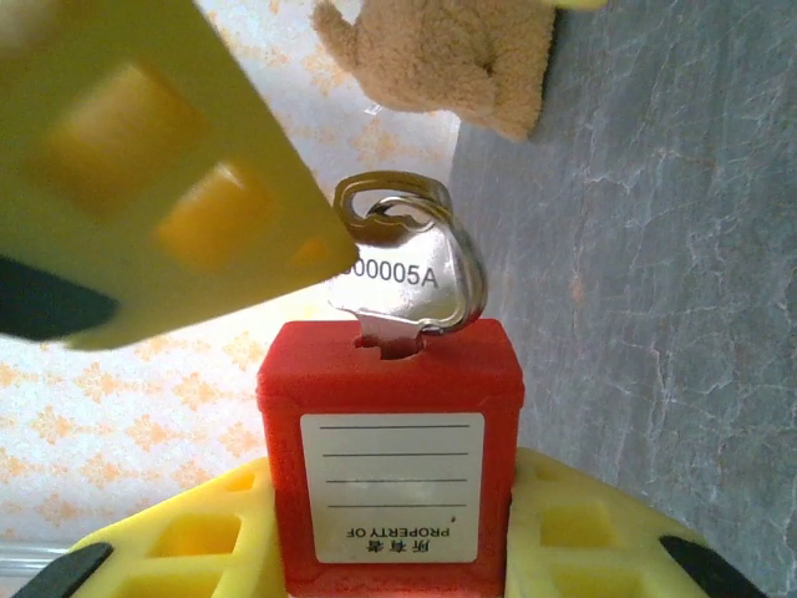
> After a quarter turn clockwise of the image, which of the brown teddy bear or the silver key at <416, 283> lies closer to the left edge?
the silver key
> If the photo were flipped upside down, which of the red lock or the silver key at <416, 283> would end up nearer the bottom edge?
the silver key
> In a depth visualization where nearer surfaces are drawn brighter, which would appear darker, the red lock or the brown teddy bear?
the brown teddy bear
